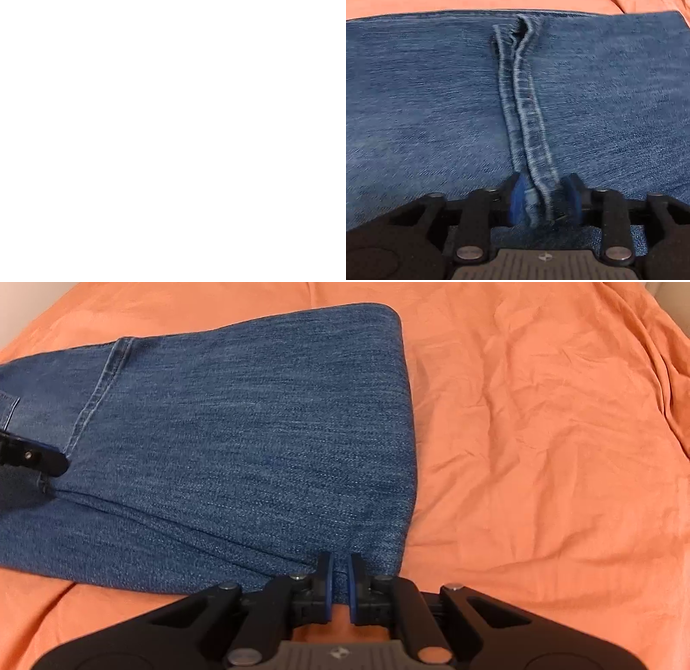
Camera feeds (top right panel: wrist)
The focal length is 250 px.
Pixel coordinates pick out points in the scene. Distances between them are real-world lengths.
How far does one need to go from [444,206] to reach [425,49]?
4.98 inches

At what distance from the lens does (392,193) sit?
5.29 inches

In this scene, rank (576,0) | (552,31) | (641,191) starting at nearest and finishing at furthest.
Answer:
(641,191), (552,31), (576,0)

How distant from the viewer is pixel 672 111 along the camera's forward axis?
0.198 meters

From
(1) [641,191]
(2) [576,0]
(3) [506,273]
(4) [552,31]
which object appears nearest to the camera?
(3) [506,273]

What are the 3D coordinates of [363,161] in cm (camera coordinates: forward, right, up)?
(13.5, -9.5, -1.4)

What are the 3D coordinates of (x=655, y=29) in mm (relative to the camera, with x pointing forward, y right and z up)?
(235, 154, 124)

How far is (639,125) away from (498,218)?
13.9cm

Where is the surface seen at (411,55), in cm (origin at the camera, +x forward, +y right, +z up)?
(16.7, -7.9, 6.0)

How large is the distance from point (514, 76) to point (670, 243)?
145 mm

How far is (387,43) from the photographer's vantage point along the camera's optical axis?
0.540 feet

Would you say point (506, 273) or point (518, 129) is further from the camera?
point (518, 129)

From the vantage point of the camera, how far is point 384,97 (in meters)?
0.151

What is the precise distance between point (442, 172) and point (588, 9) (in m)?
0.228

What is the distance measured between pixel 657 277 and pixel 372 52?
0.673 feet

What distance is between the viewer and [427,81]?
0.534ft

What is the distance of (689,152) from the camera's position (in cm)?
18.4

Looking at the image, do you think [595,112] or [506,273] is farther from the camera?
[595,112]

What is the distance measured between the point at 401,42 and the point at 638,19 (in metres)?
0.239

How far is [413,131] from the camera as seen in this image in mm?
149

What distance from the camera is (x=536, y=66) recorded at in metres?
0.182

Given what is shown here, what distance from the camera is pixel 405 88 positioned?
0.516 feet

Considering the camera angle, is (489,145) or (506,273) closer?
(506,273)
